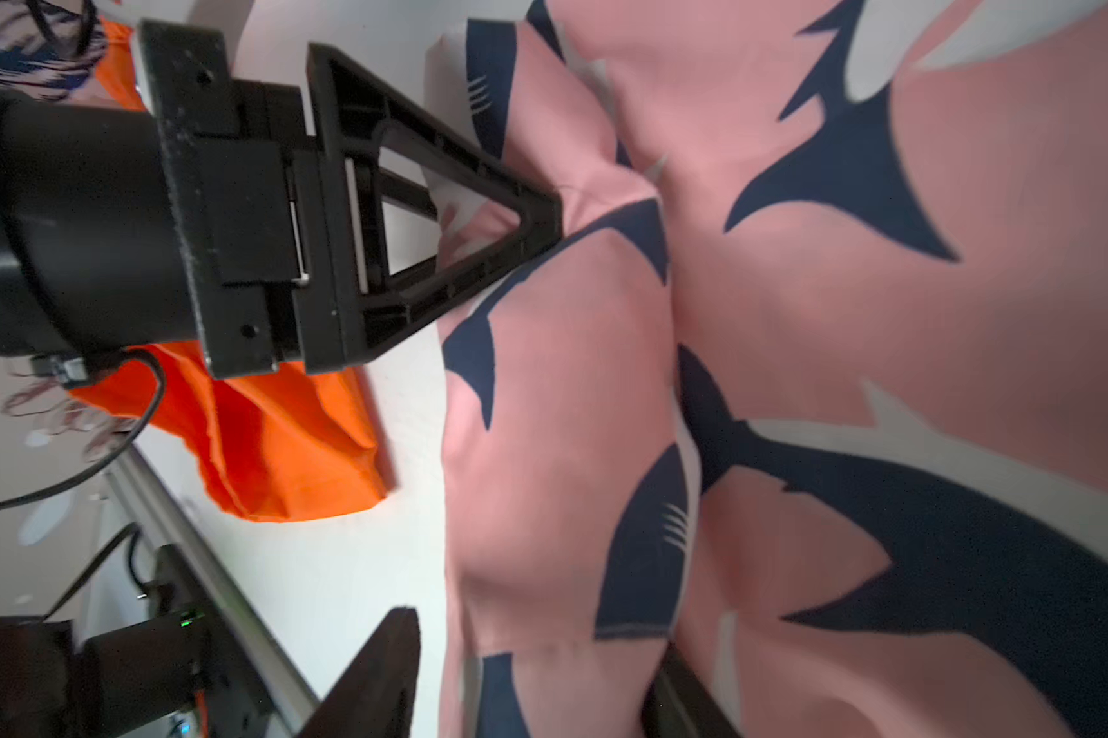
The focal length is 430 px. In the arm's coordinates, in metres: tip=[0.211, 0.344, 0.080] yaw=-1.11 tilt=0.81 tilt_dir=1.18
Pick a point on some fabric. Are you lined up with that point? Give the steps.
Fabric: at (789, 430)
Spot straight below the gripper: (515, 630)
Error right in the image ≈ 0.050 m
Error up in the image ≈ 0.041 m
Image right, in the arm's axes = (cos(yaw), sin(yaw)) = (cos(-1.11), sin(-1.11)) = (0.445, -0.896)
Image up, in the arm's axes = (-sin(yaw), cos(yaw)) = (0.896, 0.445)
Move = error right × image right + error up × image up = 0.050 × (0.445, -0.896) + 0.041 × (0.896, 0.445) = (0.059, -0.027) m
Target = tip + move = (0.211, 0.344) + (0.059, -0.027) = (0.270, 0.317) m
Distance to move = √(0.059² + (-0.027)²) = 0.065 m
Lined up (within 0.02 m)? 0.065 ≥ 0.02, so no
